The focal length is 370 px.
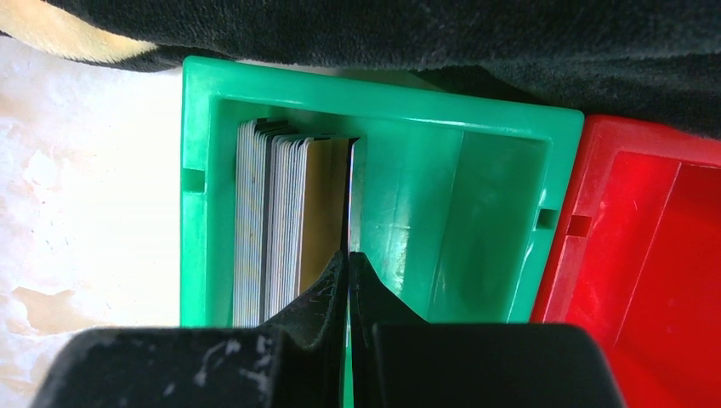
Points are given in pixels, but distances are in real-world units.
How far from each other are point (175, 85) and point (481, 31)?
154mm

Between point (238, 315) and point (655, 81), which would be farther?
point (238, 315)

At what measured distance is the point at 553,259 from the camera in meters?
0.12

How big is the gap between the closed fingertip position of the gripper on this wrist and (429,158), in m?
0.07

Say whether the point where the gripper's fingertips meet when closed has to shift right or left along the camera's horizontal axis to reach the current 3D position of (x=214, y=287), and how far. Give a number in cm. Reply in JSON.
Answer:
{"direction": "left", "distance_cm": 4.6}

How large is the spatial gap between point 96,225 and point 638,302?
0.30 meters

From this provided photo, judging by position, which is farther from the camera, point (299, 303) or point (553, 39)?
point (299, 303)

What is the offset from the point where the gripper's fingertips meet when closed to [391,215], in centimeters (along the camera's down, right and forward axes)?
(-1.6, 2.0, 4.6)

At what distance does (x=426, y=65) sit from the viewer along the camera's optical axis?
79 mm

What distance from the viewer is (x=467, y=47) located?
0.234 feet

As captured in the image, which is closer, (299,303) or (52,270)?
(299,303)

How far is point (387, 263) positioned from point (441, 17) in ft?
0.49

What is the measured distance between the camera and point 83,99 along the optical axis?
0.17 m

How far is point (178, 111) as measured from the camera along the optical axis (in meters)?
0.18

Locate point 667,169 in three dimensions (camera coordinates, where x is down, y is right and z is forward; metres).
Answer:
(-0.020, 0.166, 0.196)

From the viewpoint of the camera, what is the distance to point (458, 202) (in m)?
0.18

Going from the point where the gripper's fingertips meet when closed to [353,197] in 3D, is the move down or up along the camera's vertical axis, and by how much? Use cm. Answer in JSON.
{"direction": "up", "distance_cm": 2.5}

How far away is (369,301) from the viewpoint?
0.09 m

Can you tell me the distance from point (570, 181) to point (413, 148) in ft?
0.27

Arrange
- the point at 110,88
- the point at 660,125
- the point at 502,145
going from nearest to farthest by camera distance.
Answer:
1. the point at 660,125
2. the point at 502,145
3. the point at 110,88

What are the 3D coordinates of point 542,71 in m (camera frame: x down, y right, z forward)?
(-0.042, 0.056, 0.113)

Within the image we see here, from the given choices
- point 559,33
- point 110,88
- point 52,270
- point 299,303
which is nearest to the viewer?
point 559,33

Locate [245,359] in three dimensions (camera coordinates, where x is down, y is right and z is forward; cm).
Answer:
(1.3, -1.0, 3.2)

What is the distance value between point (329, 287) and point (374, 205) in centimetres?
9.7

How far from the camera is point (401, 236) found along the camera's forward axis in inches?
7.82

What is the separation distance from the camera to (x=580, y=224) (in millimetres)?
118

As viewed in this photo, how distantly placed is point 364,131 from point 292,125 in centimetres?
3.7
